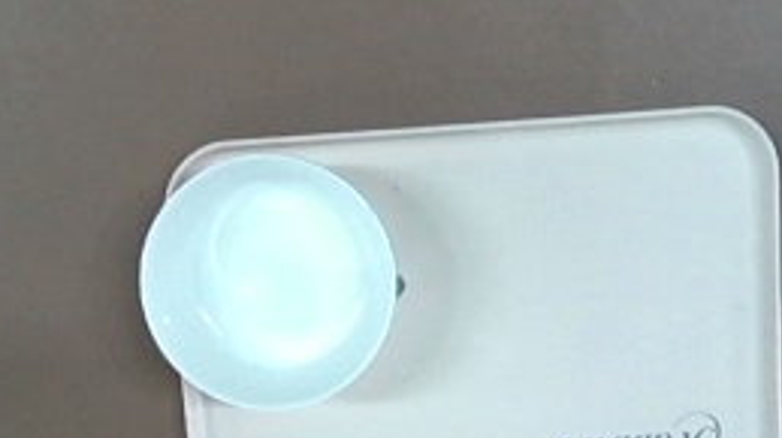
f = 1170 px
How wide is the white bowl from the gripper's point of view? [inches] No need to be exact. 5 inches
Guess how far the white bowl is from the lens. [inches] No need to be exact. 23 inches
